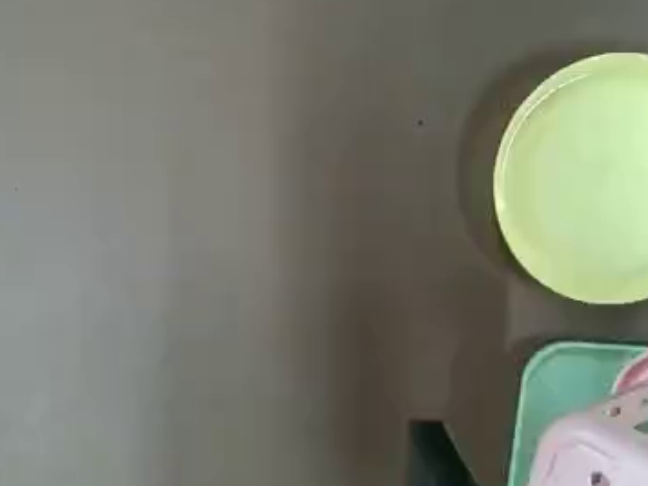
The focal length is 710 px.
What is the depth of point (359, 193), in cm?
52.6
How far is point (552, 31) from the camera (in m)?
0.518
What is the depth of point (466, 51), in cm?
51.7
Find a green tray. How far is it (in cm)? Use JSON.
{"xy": [568, 377], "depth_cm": 54.4}
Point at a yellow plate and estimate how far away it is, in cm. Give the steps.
Position in the image: (616, 172)
Edges: (617, 53), (617, 303)
Apparent span = 303 − 53 = 250 px
True span ≈ 18.5 cm
Depth = focal length × true span ÷ apparent span = 710 × 18.5 ÷ 250 = 52.5 cm
